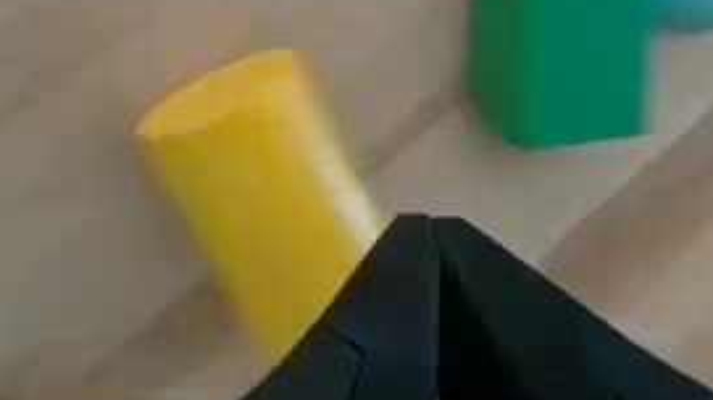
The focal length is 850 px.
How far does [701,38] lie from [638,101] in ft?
0.136

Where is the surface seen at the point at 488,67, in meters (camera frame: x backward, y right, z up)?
(-0.167, 0.026, 0.026)

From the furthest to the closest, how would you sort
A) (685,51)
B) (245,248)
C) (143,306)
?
(685,51) → (143,306) → (245,248)

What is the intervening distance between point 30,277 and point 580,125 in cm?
10.5

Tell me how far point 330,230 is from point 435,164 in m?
0.043

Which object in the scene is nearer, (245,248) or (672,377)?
(672,377)

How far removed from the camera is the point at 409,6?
0.541 feet

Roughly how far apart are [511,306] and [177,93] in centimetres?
9.2

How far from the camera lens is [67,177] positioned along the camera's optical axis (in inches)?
5.91

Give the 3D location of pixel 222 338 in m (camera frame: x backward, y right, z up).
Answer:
(-0.170, -0.026, -0.027)

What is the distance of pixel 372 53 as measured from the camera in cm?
16.5

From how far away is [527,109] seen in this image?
15.7cm

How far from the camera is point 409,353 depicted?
70 millimetres

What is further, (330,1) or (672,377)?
(330,1)

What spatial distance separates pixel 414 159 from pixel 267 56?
4.3 centimetres

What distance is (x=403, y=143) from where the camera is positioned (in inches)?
6.82

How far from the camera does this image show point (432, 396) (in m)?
0.066

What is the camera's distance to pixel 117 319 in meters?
0.161

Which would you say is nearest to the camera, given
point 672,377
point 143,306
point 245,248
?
point 672,377

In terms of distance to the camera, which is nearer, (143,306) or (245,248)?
(245,248)

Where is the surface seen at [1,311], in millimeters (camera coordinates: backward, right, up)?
(-153, -63, -20)

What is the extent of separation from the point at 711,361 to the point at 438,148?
10.2 cm

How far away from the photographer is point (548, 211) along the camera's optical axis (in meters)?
0.191
